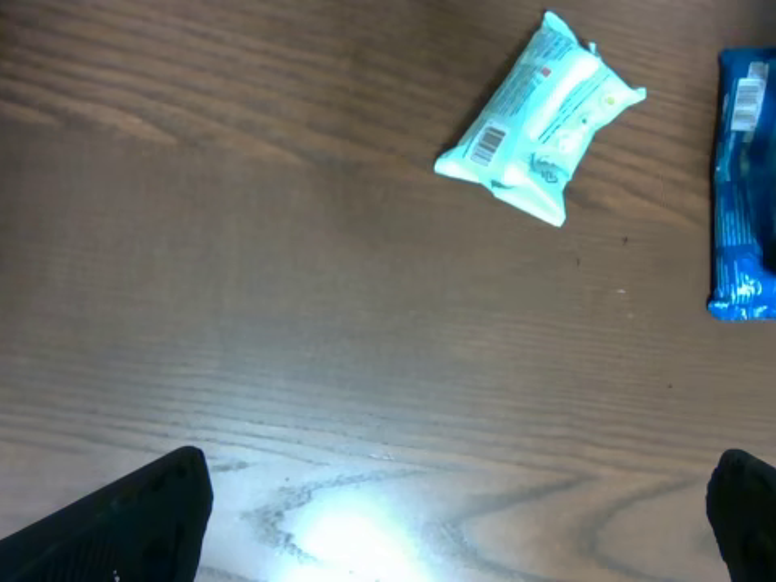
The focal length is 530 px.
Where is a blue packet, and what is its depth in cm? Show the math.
Location: (767, 73)
Opposite edges: (756, 319), (768, 49)
Size in the image = sqrt((768 - 756)^2 + (319 - 49)^2) = 270 px
Physical size ≈ 18.9 cm
Depth = focal length * physical size / size in the image = 530 * 18.9 / 270 = 37.1 cm
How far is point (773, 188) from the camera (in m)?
0.359
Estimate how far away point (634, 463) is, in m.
0.362
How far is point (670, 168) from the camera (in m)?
0.369
